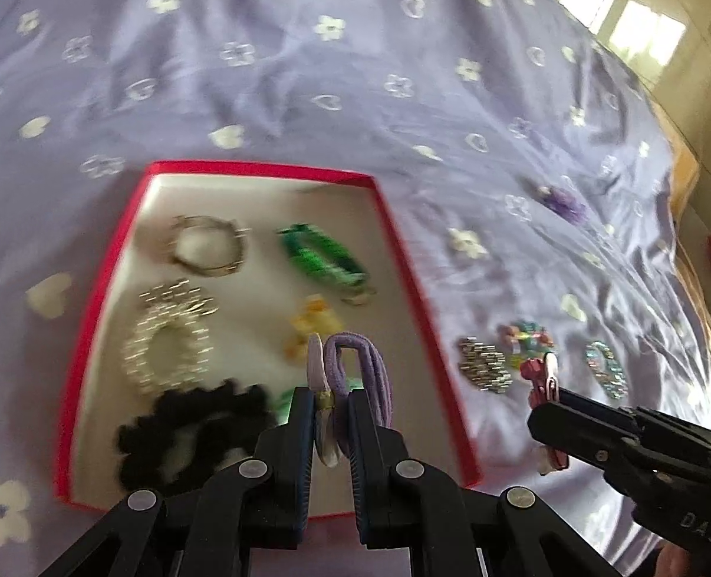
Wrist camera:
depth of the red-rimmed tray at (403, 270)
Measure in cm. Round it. 27 cm.
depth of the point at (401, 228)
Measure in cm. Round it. 34 cm.
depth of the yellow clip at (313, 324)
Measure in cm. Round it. 21 cm.
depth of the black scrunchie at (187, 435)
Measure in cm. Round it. 15 cm.
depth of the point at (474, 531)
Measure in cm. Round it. 6 cm.
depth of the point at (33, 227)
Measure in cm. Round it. 21 cm.
